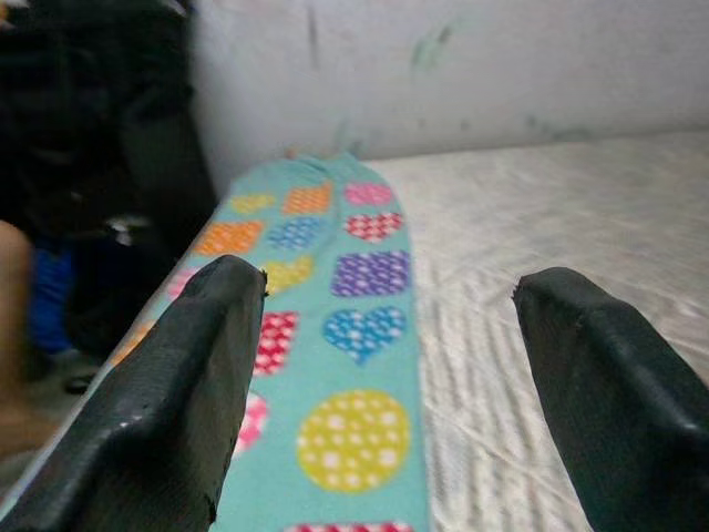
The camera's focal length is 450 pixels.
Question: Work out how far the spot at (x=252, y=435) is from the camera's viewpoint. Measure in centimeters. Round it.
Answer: 54 centimeters.

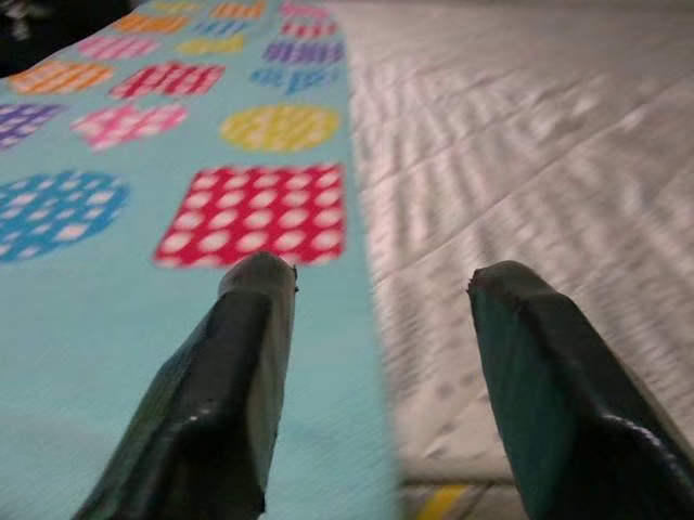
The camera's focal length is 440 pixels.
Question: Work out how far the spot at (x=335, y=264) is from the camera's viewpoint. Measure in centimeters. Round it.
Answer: 31 centimeters.

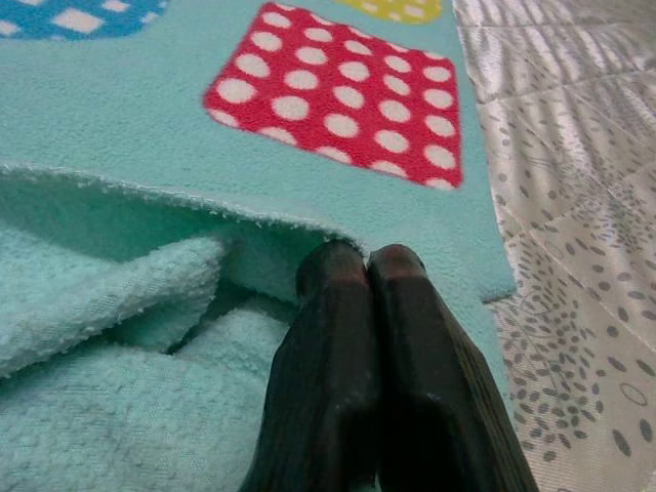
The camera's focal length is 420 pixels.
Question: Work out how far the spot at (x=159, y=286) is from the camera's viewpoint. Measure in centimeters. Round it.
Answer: 8 centimeters.

